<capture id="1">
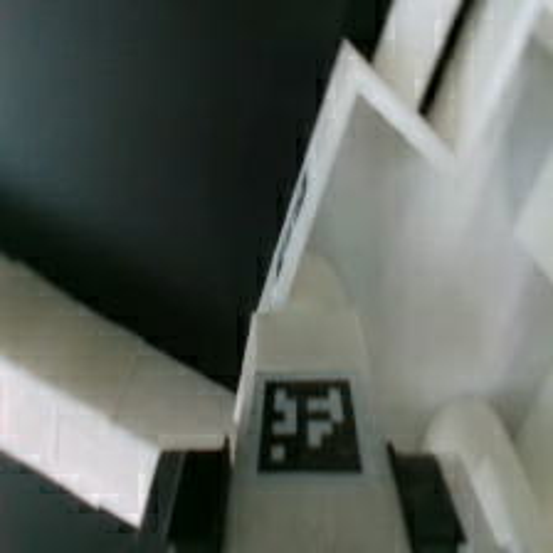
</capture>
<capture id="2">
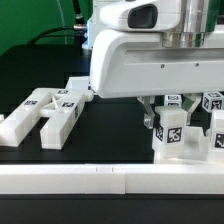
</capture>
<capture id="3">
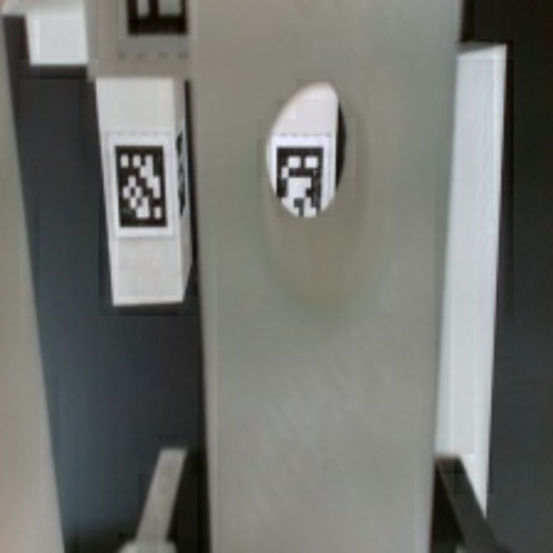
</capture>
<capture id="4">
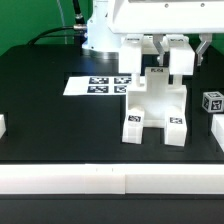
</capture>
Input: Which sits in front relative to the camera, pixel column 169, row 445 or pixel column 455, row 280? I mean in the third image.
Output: Pixel column 455, row 280
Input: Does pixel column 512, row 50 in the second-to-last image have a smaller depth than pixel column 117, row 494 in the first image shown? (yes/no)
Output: No
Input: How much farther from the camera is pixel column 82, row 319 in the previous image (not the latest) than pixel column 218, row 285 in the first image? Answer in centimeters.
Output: 6 centimetres
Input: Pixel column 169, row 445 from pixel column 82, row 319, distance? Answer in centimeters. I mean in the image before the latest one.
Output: 6 centimetres
